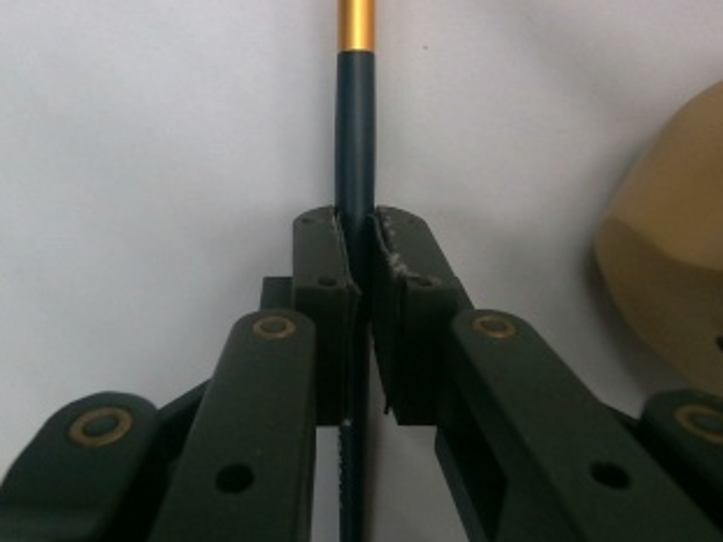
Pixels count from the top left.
I'd like to know which is nearer the camera: the surface at (645, 196) or the surface at (547, 219). Answer in a sentence.
That would be the surface at (645, 196).
Estimate, in the real 3D scene, the distance from the surface at (645, 196) to the surface at (568, 289). Tell me briefly.
Looks like 2.9 centimeters.
Estimate, in the real 3D scene, the distance from the surface at (617, 108) to the surface at (570, 340). Answer in a sentence.
They're about 5.2 centimeters apart.
Camera distance of the surface at (568, 289)? Tell me briefly.
About 11.5 centimeters from the camera.
